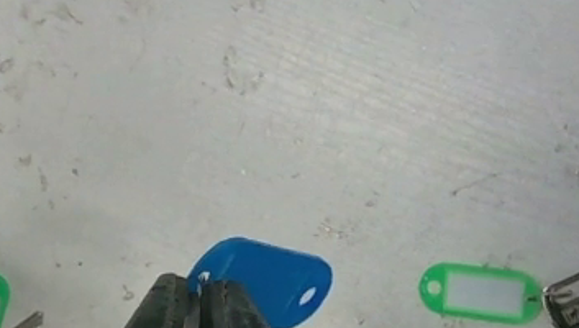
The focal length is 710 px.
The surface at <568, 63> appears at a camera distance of 30.8 cm.
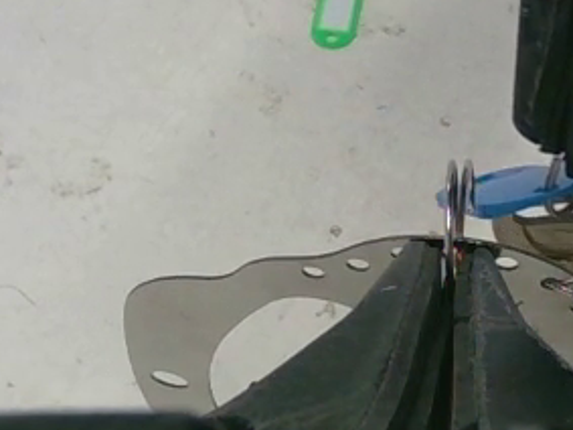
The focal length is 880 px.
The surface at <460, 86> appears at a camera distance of 42.1 cm.
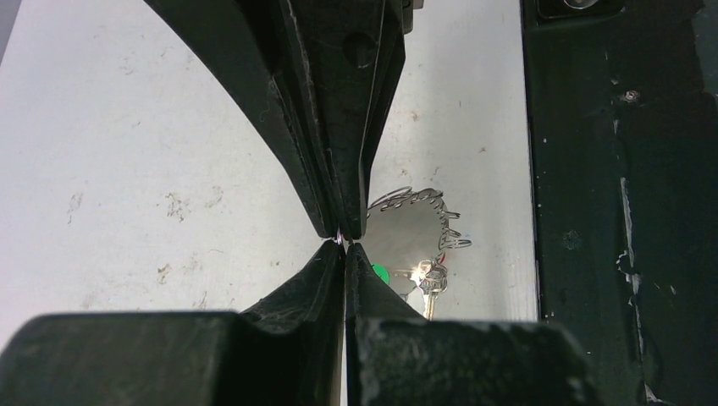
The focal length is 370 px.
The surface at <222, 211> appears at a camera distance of 37.3 cm.
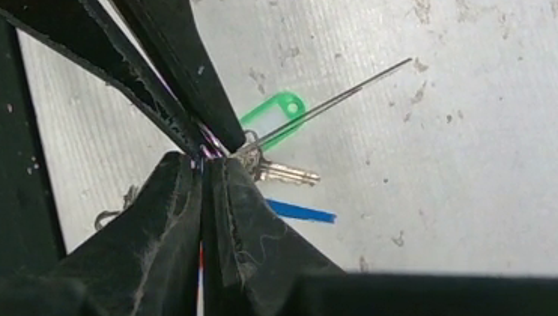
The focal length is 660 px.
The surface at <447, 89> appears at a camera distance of 36.8 cm.
